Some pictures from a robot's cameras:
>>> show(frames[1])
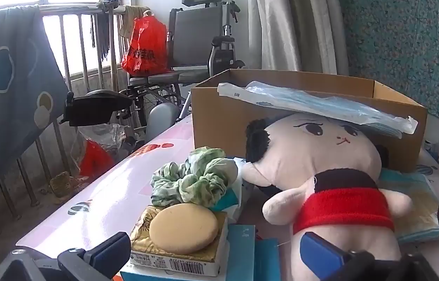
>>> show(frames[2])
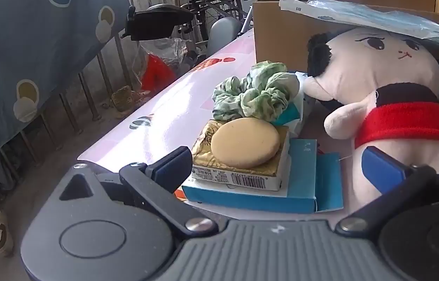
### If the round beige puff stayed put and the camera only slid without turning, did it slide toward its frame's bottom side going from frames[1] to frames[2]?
yes

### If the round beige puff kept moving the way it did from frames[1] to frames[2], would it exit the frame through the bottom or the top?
the top

